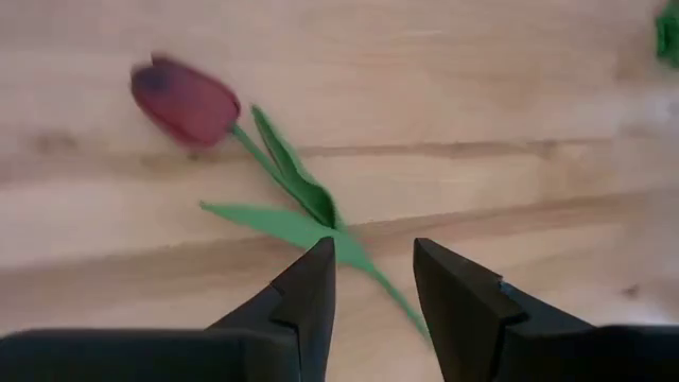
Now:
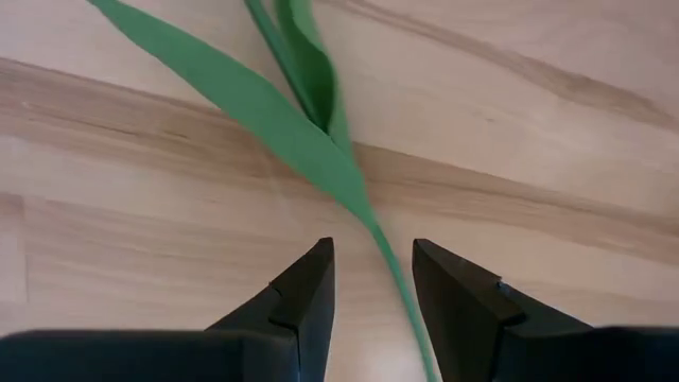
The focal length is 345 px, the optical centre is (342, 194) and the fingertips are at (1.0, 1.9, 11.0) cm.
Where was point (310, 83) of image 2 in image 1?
[314, 203]
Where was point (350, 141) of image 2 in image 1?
[345, 226]
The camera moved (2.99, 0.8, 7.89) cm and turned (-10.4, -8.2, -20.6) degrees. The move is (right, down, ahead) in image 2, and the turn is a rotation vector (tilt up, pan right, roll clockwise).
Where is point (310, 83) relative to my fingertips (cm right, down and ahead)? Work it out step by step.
In image 1: (314, 203)
Lens distortion: small
With the camera's turn undone = (314, 203) rotated by (10.4, 8.2, 20.6) degrees = (372, 139)
Disparity in x = 372 - 310 = 62 px
Pixels from centre = 372 - 342 = 30 px
Depth = (focal length * move right - pixels from centre * move ahead) / disparity = (345 * 2.99 - 30 * 7.89) / 62 = (1031.55 - 236.7) / 62 = 794.85 / 62 = 12.8 cm
Right of the camera = (x - centre x) * depth / focal length = (310 - 342) * 12.8 / 345 = -1.2 cm
Down from the camera = (y - centre y) * depth / focal length = (83 - 194) * 12.8 / 345 = -4.1 cm
From the fingertips = (right, down, depth) - fingertips = (-1.2, -4.1, 12.8) - (1.0, 1.9, 11.0) = (-2.2, -6.0, 1.8) cm
Would the fingertips close on that exact spot? no
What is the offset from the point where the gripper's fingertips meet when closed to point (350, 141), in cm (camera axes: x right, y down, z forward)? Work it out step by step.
In image 1: (345, 226)
Lens distortion: small
With the camera's turn undone = (345, 226) rotated by (10.4, 8.2, 20.6) degrees = (393, 172)
Disparity in x = 393 - 350 = 43 px
Pixels from centre = 393 - 342 = 51 px
Depth = (focal length * move right - pixels from centre * move ahead) / disparity = (345 * 2.99 - 51 * 7.89) / 43 = (1031.55 - 402.39) / 43 = 629.16 / 43 = 14.6 cm
Right of the camera = (x - centre x) * depth / focal length = (350 - 342) * 14.6 / 345 = 0.3 cm
Down from the camera = (y - centre y) * depth / focal length = (141 - 194) * 14.6 / 345 = -2.2 cm
From the fingertips = (right, down, depth) - fingertips = (0.3, -2.2, 14.6) - (1.0, 1.9, 11.0) = (-0.7, -4.1, 3.6) cm
Would the fingertips close on that exact spot? no
